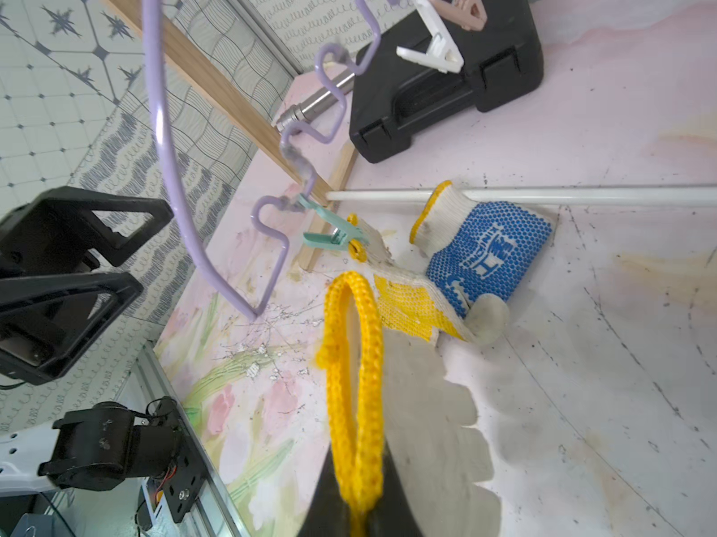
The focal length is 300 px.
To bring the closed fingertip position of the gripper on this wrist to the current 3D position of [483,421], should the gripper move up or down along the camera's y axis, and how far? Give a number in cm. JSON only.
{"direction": "down", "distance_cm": 7.0}

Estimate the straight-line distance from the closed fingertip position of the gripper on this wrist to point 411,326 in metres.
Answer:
0.20

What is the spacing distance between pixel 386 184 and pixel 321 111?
0.890 feet

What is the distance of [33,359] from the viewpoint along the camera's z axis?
16.9 cm

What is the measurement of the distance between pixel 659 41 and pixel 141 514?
841 mm

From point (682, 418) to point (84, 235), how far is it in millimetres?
434

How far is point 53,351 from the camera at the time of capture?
17.6cm

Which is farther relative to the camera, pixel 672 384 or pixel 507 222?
pixel 507 222

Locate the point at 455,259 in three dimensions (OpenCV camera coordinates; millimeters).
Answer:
(98, -9, 305)

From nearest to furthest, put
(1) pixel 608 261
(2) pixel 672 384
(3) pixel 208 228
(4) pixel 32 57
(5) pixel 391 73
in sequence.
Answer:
(2) pixel 672 384
(1) pixel 608 261
(5) pixel 391 73
(4) pixel 32 57
(3) pixel 208 228

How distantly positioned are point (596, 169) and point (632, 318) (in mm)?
129

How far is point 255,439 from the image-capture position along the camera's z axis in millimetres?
391

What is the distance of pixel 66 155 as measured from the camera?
527 millimetres

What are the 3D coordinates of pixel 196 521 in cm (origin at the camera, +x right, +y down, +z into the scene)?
(-21.3, 31.0, 39.7)

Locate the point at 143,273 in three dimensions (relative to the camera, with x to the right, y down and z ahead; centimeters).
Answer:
(-47.7, 1.0, 65.6)

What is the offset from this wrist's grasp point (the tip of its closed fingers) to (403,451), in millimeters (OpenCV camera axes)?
(16, 8, 6)

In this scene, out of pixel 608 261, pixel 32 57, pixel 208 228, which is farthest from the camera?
pixel 208 228

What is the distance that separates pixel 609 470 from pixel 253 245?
0.55 m

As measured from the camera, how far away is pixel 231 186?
74.8 cm

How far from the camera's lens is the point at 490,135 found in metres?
0.35

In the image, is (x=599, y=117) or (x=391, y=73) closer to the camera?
(x=599, y=117)

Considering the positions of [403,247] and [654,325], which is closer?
[654,325]

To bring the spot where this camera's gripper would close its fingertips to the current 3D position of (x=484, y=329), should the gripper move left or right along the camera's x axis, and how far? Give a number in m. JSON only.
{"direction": "right", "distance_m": 0.107}

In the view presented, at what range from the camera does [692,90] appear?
254mm

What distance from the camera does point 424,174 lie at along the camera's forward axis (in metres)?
0.39

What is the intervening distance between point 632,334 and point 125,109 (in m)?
0.81

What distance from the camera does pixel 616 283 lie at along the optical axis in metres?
0.24
